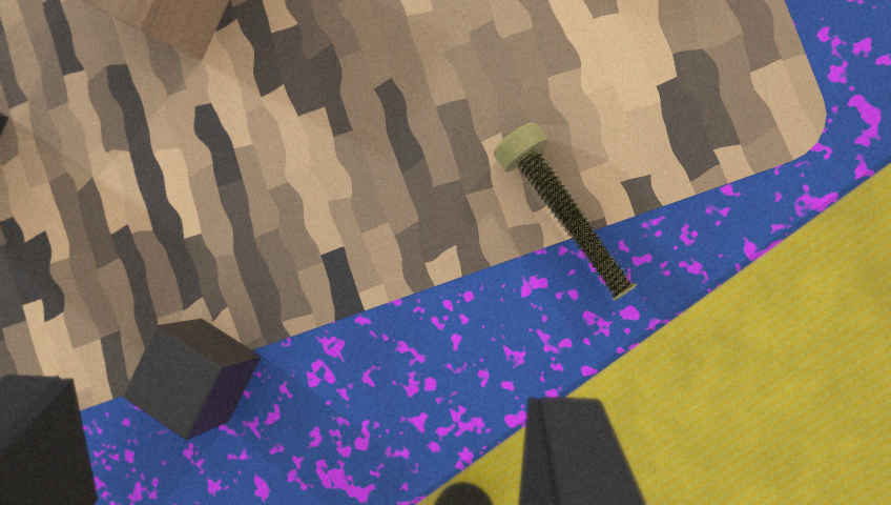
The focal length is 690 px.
- the spot at pixel <709, 176> side relative to gripper (left/right): right
- fingertip distance (the cube located at <191, 377>): 0.109 m
- fingertip distance (the bolt): 0.110 m
- the spot at pixel <252, 306> left/right from fingers: 0.044 m to the left
